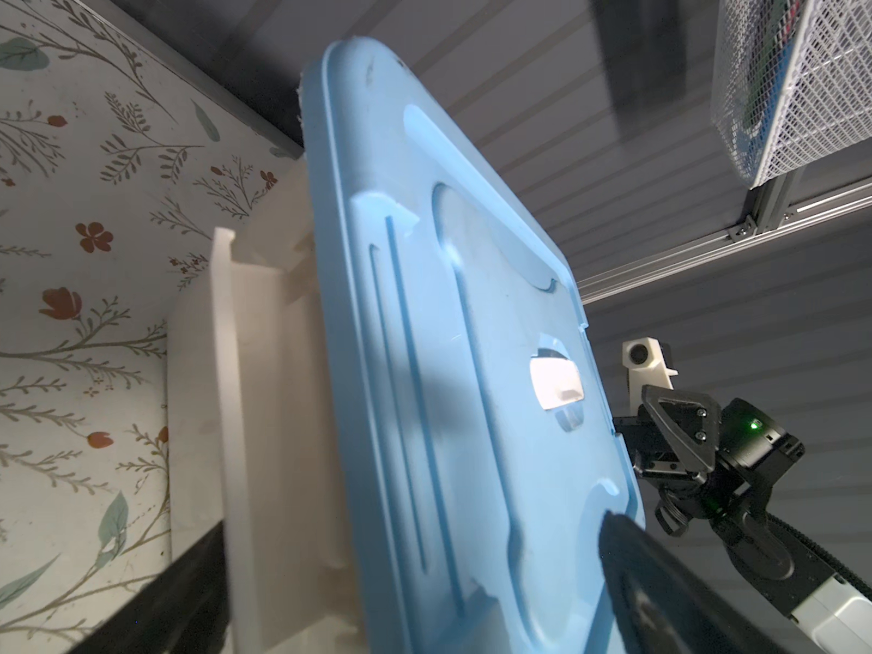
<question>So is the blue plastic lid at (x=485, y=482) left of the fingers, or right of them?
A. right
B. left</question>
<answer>A</answer>
